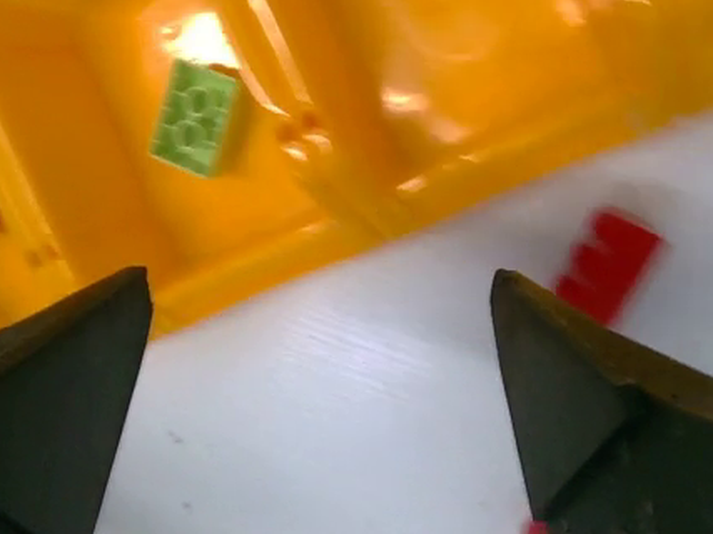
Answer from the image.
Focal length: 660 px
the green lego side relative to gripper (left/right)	left
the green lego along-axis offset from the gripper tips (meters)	0.14
